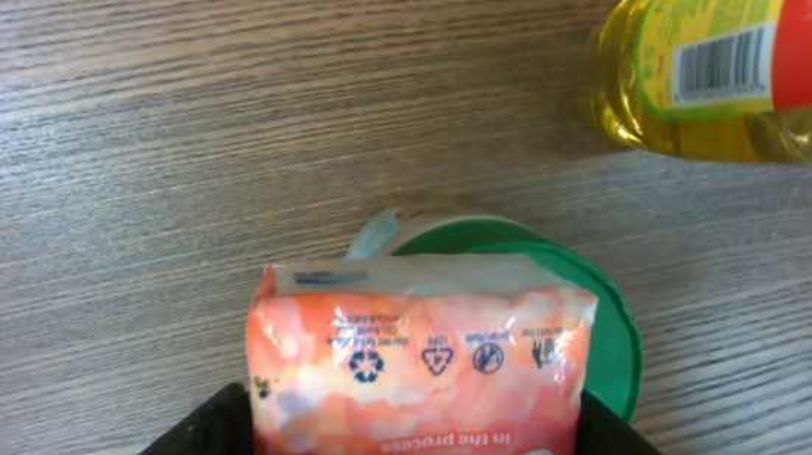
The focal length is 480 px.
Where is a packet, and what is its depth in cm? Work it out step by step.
Position in the image: (419, 351)
Endpoints: (252, 379), (582, 379)
Size in the image = 582 - 252 = 330 px
True size ≈ 4.9 cm
Depth = focal length · true size / size in the image = 480 · 4.9 / 330 = 7.1 cm
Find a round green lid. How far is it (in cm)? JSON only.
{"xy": [484, 236], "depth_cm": 11.1}
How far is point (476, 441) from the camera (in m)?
0.071
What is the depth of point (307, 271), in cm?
7.9
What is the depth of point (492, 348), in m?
0.069
